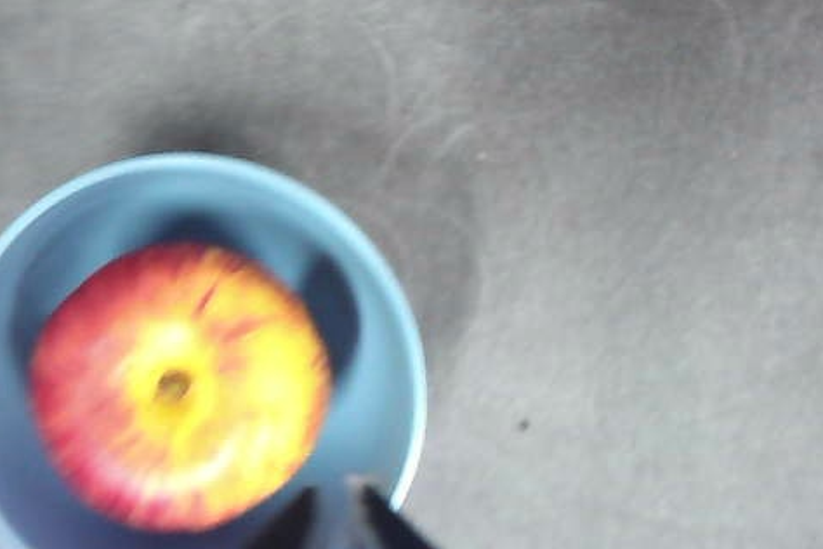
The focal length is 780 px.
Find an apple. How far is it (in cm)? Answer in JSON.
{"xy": [181, 369], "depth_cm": 18.7}
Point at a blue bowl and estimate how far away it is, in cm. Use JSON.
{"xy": [204, 198], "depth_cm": 21.4}
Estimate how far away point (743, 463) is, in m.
0.254
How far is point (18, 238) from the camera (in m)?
0.191
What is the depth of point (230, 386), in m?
0.185
